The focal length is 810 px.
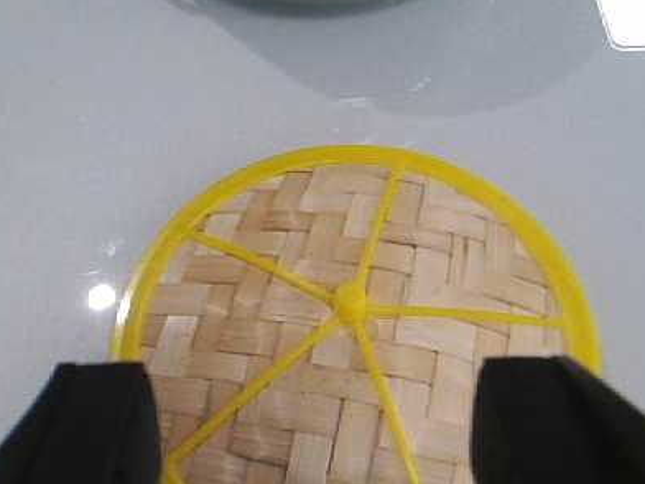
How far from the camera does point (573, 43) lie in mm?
500

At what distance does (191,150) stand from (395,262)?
150 millimetres

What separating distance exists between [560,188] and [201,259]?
19.7cm

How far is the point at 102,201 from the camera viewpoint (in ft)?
1.436

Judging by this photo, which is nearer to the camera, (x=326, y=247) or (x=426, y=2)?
(x=326, y=247)

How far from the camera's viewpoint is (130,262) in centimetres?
41.7

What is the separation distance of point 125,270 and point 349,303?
128 millimetres

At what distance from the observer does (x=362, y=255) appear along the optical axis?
37.5 centimetres

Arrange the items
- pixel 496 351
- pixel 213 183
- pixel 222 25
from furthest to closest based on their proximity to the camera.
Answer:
pixel 222 25 > pixel 213 183 > pixel 496 351

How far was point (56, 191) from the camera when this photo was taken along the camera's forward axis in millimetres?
441

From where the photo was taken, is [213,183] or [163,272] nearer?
[163,272]

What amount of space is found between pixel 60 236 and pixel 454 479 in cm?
23.4

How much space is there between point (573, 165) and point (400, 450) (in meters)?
0.202

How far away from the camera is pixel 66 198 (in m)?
0.438

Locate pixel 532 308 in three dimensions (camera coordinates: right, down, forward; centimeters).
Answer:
(9.5, 3.0, 37.5)

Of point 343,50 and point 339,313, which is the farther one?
point 343,50

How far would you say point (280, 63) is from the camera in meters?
0.493

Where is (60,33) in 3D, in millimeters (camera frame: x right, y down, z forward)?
(-168, -133, 508)

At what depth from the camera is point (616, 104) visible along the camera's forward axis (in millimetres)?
473

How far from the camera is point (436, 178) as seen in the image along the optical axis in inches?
16.39

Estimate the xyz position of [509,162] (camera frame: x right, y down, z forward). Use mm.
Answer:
(103, -44, 452)

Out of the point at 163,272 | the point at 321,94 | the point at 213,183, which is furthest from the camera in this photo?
the point at 321,94

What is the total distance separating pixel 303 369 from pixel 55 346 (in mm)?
129
